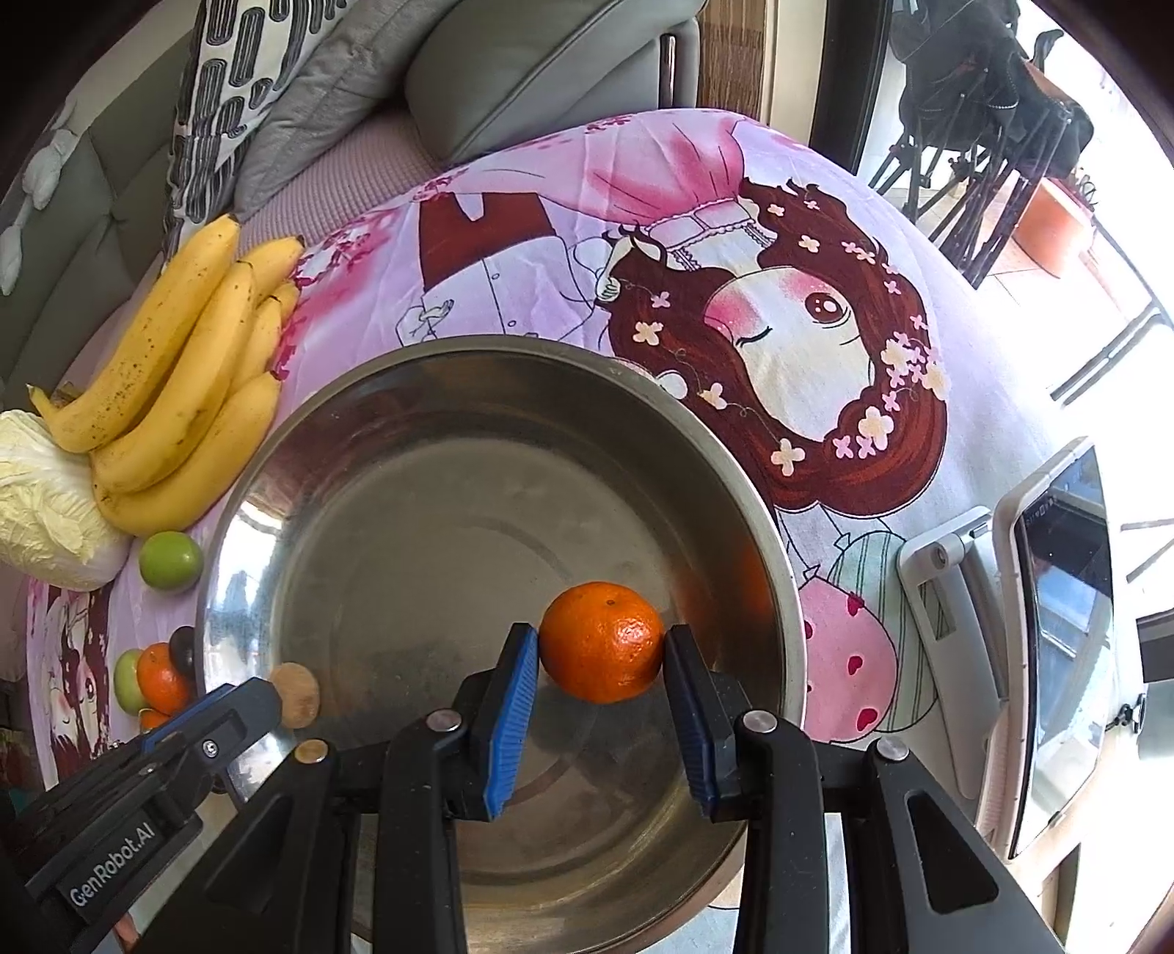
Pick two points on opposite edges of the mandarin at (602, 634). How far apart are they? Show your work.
Physical size ≈ 3.5 cm
Endpoints: (602, 581), (602, 703)
Size in the image = 703 - 581 = 122 px
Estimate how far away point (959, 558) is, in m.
0.125
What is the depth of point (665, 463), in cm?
14.6
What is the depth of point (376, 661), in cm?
16.0
